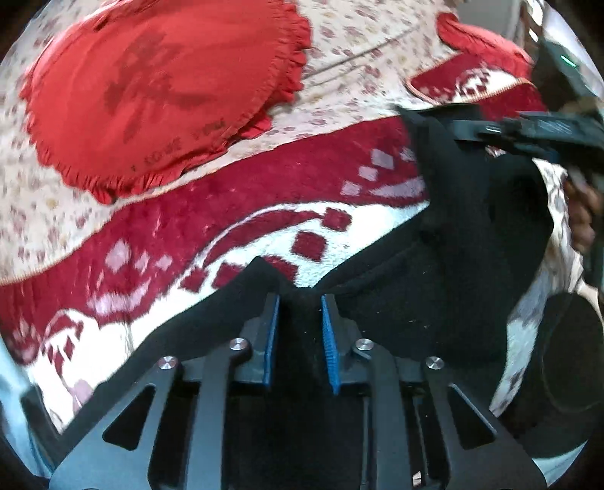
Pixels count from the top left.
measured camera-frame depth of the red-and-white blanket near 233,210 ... 18cm
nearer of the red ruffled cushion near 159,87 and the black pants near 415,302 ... the black pants
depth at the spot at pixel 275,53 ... 23cm
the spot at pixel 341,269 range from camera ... 14cm
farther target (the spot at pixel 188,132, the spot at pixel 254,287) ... the spot at pixel 188,132
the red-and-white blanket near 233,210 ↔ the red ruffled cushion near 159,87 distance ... 18cm
